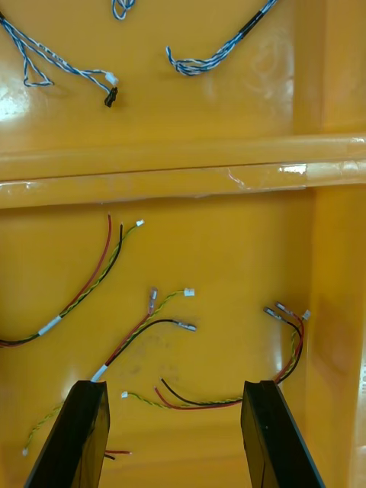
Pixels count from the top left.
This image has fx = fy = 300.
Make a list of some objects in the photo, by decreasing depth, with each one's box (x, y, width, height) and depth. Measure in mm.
- blue white twisted cable: [166, 0, 112, 76]; 219 mm
- blue white twisted cable: [0, 12, 118, 94]; 209 mm
- yellow plastic bin: [0, 0, 366, 488]; 179 mm

